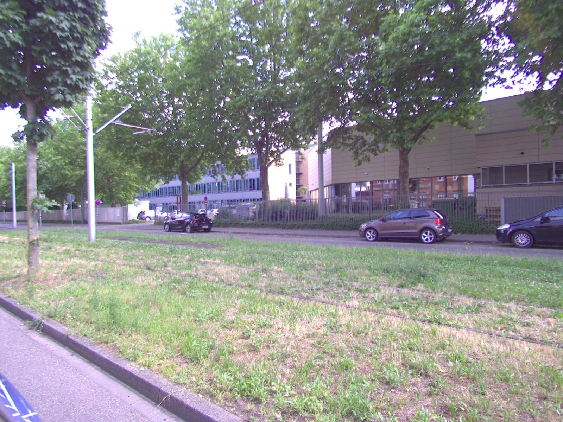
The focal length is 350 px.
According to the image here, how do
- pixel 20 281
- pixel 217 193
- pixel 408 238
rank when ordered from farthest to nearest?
pixel 217 193
pixel 408 238
pixel 20 281

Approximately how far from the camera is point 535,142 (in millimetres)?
17988

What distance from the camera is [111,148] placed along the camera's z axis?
104ft

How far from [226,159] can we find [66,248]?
17.0m

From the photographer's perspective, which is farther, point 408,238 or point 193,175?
point 193,175

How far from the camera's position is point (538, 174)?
21.6 metres

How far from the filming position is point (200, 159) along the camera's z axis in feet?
131

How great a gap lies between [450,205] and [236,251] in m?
14.7

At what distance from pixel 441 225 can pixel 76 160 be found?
48.7 metres

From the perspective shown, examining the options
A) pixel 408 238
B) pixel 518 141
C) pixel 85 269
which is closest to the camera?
pixel 85 269

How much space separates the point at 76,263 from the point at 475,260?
10532mm

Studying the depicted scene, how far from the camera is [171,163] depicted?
3392 cm

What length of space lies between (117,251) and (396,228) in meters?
11.1

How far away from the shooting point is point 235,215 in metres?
31.0

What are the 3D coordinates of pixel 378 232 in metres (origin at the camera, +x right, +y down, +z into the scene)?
(4.26, 0.95, 15.52)

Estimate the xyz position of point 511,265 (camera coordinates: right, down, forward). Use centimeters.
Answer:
(529, 122, 814)

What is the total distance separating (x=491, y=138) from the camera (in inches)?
756

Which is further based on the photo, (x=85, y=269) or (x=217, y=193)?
(x=217, y=193)

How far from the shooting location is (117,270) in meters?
8.44

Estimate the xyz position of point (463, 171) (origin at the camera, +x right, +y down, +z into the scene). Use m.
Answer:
(12.48, -2.67, 24.17)

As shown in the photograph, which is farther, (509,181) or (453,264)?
(509,181)

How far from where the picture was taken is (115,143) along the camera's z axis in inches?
1287

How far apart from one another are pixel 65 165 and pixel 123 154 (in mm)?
9802
